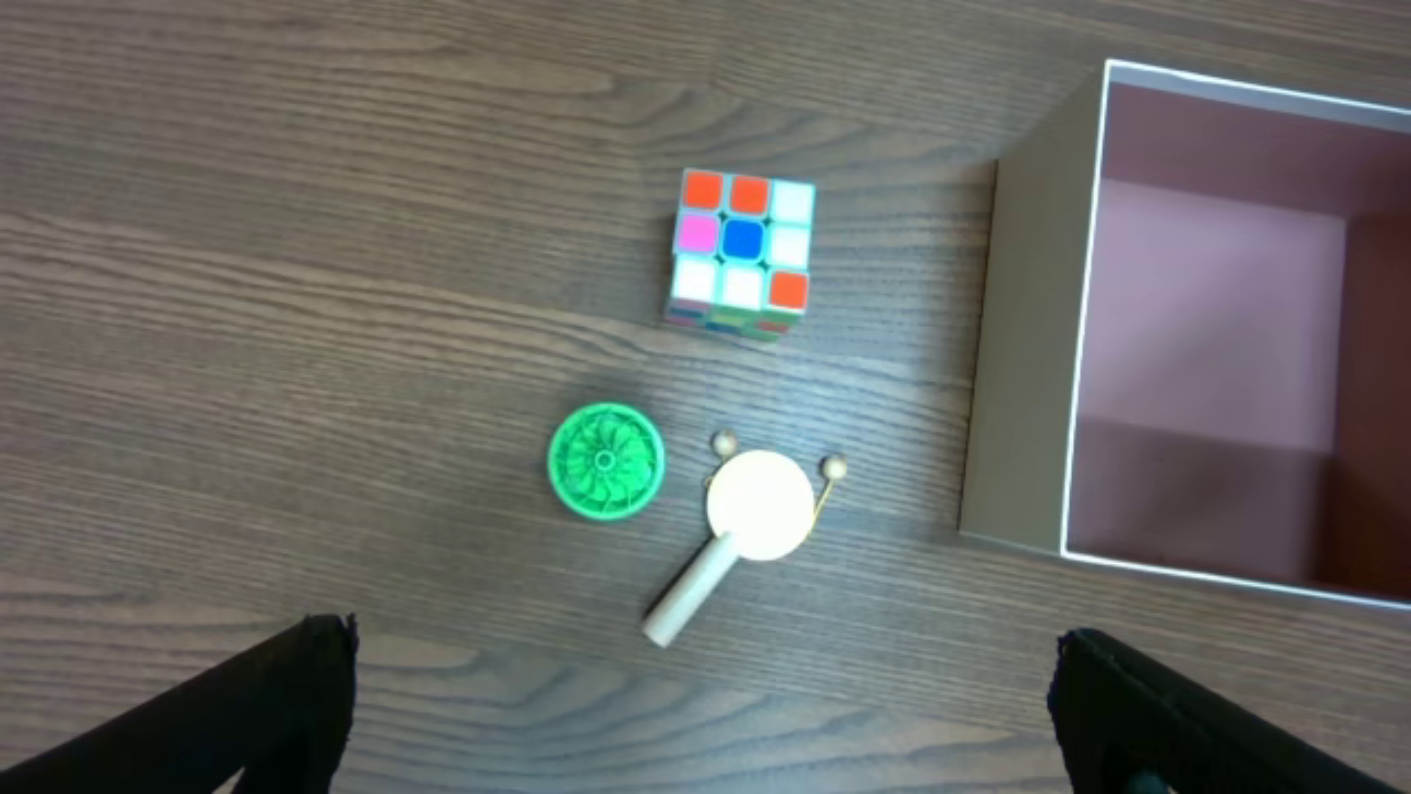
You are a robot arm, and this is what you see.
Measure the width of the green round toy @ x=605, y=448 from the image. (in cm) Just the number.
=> 5.1
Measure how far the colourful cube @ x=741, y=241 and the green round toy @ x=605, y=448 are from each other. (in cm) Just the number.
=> 10.7
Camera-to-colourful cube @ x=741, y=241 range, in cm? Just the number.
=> 29.3
